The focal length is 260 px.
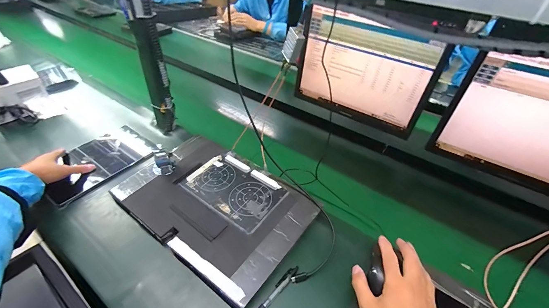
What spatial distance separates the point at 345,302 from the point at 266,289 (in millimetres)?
130

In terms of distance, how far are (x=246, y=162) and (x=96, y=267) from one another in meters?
0.358

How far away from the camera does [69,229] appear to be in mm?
502

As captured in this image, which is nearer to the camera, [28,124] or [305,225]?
[305,225]

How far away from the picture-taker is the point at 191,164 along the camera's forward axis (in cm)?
60.8

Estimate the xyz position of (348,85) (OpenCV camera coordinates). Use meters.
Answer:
(0.210, -0.195, 0.753)

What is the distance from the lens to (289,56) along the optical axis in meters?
0.414

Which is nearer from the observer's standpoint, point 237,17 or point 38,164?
point 38,164

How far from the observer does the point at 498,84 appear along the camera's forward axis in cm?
53.8

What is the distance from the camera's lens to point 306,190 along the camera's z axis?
0.591 metres

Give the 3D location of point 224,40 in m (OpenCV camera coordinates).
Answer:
(-0.280, -0.626, 1.446)

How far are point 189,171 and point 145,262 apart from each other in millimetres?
205

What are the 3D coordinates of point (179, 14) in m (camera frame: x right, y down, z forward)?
(-0.599, -0.879, 1.647)

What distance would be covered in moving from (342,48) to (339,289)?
1.891 ft

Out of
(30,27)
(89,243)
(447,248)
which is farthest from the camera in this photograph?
(30,27)

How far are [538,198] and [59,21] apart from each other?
219.3 cm

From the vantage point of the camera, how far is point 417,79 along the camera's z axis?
0.630 m

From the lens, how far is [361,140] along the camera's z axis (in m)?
0.927

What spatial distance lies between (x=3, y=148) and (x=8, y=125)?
0.082 metres

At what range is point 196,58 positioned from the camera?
1388 millimetres

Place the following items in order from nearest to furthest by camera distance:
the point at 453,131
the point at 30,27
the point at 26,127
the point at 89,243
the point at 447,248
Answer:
the point at 89,243 → the point at 447,248 → the point at 26,127 → the point at 453,131 → the point at 30,27

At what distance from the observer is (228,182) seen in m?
0.577

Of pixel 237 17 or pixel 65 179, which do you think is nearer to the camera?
pixel 65 179
